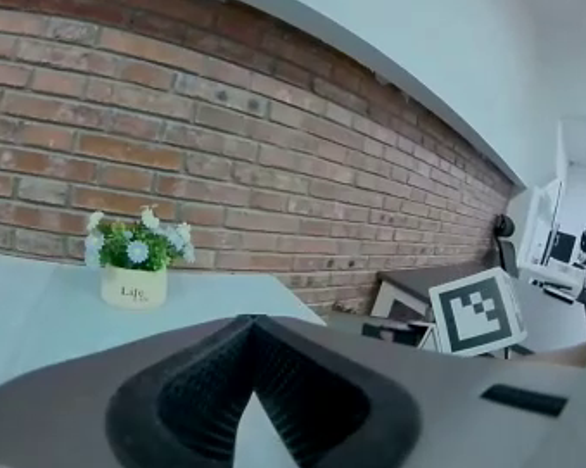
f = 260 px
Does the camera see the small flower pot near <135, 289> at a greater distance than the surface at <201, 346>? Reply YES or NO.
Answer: YES.
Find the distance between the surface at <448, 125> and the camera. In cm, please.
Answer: 109.2 centimetres.
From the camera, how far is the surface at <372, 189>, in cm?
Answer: 89.2 centimetres.
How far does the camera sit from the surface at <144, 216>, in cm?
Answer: 39.3 centimetres.
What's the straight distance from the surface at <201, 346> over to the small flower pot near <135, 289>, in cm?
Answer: 39.5 centimetres.
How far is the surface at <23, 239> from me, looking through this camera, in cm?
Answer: 37.9 centimetres.
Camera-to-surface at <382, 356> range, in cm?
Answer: 8.5 centimetres.
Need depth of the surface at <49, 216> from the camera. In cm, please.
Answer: 40.1 centimetres.
